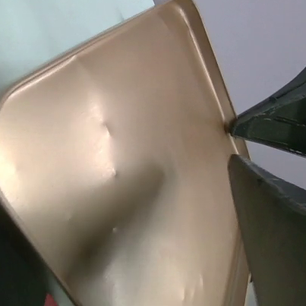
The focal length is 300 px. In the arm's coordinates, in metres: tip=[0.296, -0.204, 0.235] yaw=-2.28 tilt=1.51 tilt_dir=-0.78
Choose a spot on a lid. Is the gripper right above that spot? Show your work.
Lid: at (113, 155)
Going straight down, the gripper lands at: (149, 162)
Gap right in the image ≈ -0.028 m
Gap up in the image ≈ -0.008 m (measured in the arm's xy plane; from this camera angle, the point appears above the landing spot)
Image right, in the arm's axes = (cos(yaw), sin(yaw)) = (cos(-2.28), sin(-2.28)) = (-0.651, -0.759)
Image up, in the arm's axes = (-sin(yaw), cos(yaw)) = (0.759, -0.651)
Move = gap right · image right + gap up · image up = -0.028 · (-0.651, -0.759) + (-0.008) · (0.759, -0.651) = (0.012, 0.026) m
Target = tip + move = (0.296, -0.204) + (0.012, 0.026) = (0.308, -0.178) m
Distance to move = √(0.012² + 0.026²) = 0.029 m
Lined up (within 0.02 m)? 0.029 ≥ 0.02, so no
